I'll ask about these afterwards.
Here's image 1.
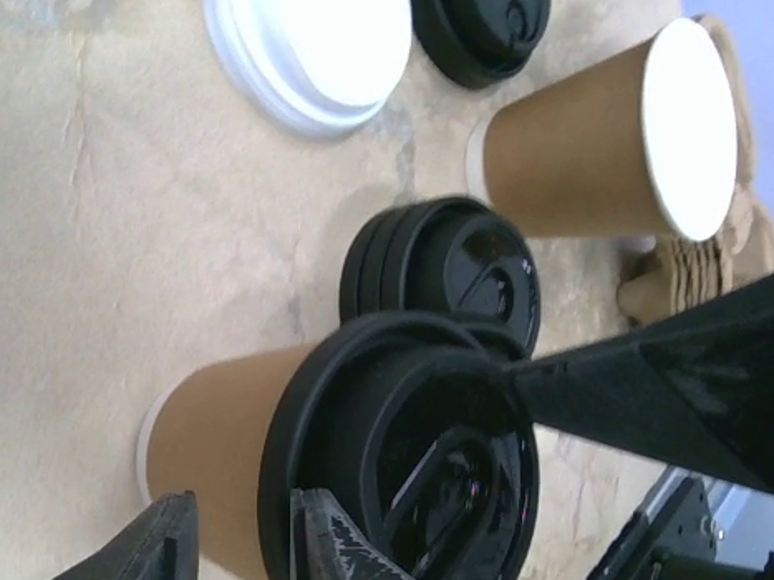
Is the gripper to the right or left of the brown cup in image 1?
left

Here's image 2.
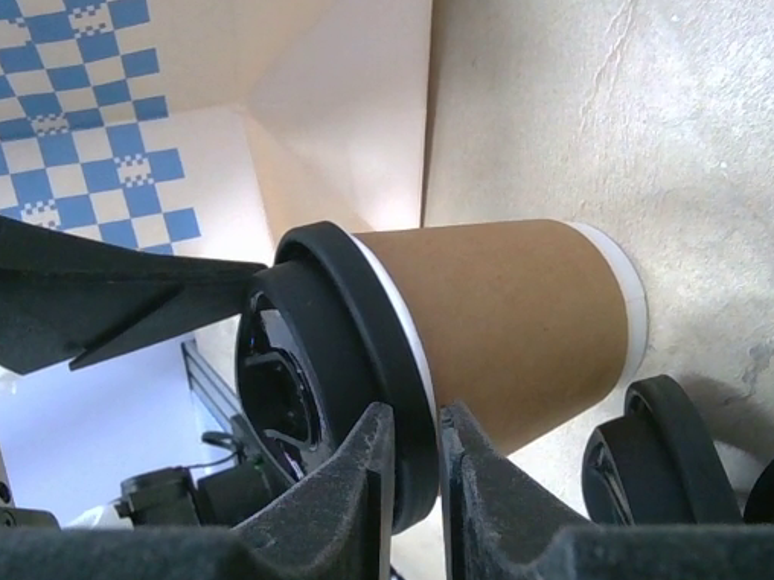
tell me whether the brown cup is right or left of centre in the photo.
right

